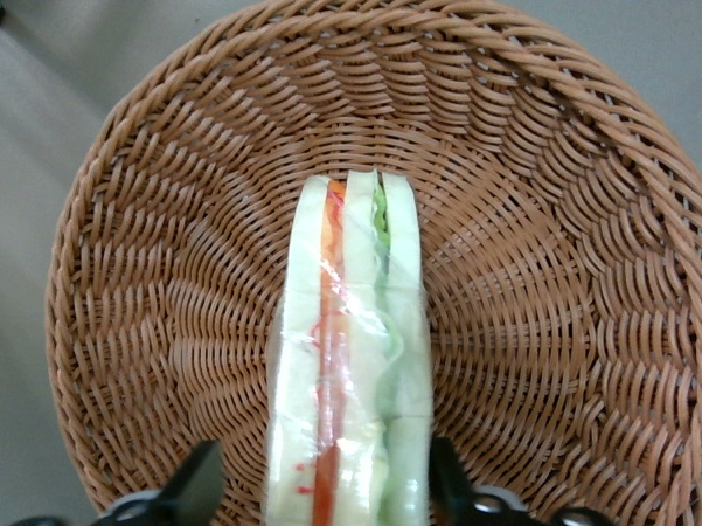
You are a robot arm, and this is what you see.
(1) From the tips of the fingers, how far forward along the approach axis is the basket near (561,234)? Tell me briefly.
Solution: Approx. 0.050 m.
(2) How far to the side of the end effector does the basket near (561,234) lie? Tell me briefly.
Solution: About 0.105 m to the right.
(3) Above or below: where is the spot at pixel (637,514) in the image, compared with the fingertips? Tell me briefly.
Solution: The spot at pixel (637,514) appears below the fingertips in the image.
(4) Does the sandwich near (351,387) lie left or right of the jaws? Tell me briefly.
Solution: right
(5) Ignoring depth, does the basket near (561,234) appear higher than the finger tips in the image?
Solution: Yes.
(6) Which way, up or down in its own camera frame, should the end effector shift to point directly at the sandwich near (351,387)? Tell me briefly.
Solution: Move up in the image.
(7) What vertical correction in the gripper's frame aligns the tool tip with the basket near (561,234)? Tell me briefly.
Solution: Shift 0.069 m up.
